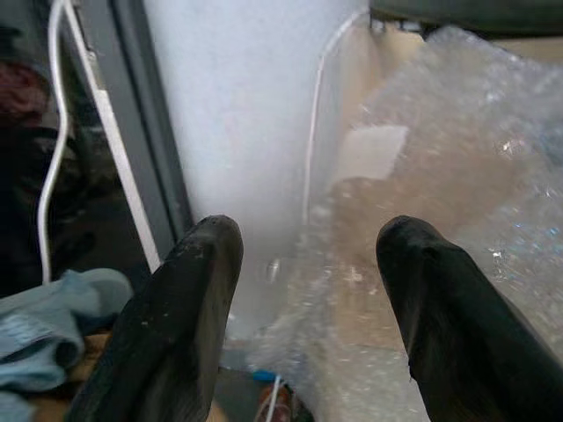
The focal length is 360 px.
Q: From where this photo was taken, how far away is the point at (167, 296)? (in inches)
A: 2.5 inches.
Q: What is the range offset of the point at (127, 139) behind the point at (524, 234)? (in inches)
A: 20.9 inches.
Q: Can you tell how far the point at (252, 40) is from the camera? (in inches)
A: 23.0 inches.
